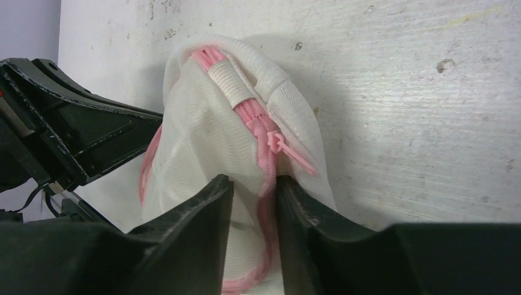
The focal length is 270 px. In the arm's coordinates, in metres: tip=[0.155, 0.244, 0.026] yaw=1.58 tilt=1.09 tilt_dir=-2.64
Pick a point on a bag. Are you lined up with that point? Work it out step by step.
Bag: at (239, 131)
Where the gripper would land if lowered vertically: (279, 177)
Gap right in the picture ≈ 0.013 m (measured parallel to the ground, though from here the point appears left of the landing spot)
Gap up in the picture ≈ 0.025 m
Picture right, in the arm's axes = (cos(yaw), sin(yaw)) = (cos(1.58), sin(1.58)) = (-0.009, 1.000)
Picture up, in the arm's axes = (-sin(yaw), cos(yaw)) = (-1.000, -0.009)
Move = gap right × picture right + gap up × picture up = 0.013 × (-0.009, 1.000) + 0.025 × (-1.000, -0.009) = (-0.025, 0.013) m
Goal = tip + move = (0.155, 0.244) + (-0.025, 0.013) = (0.130, 0.257) m
Length of the move = √((-0.025)² + 0.013²) = 0.028 m
Lined up (within 0.02 m)? 0.028 ≥ 0.02, so no
